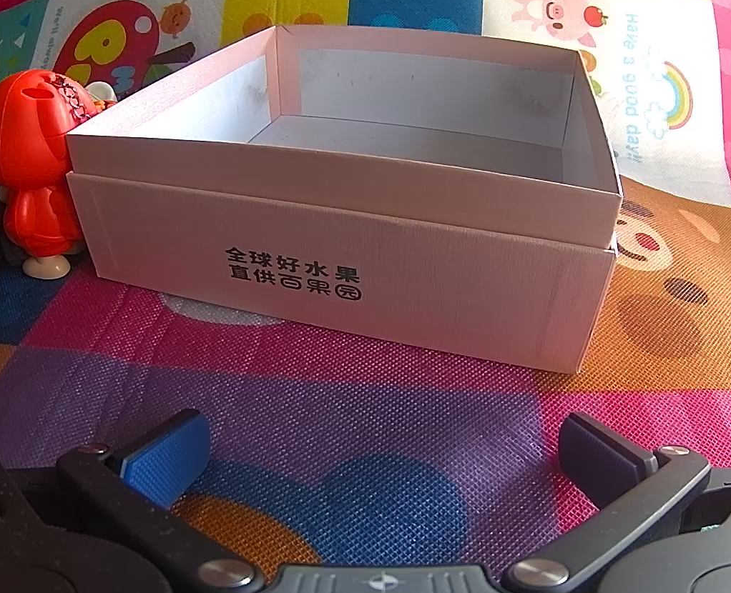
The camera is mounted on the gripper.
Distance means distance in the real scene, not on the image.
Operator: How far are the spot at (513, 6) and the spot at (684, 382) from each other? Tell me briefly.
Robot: Around 31.5 cm, point to point.
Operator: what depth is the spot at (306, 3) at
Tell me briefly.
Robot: Roughly 36.2 cm from the viewpoint.
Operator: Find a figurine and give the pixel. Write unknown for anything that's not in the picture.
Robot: (31, 151)
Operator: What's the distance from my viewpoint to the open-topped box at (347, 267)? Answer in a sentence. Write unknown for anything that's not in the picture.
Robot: Its depth is about 17.0 cm.
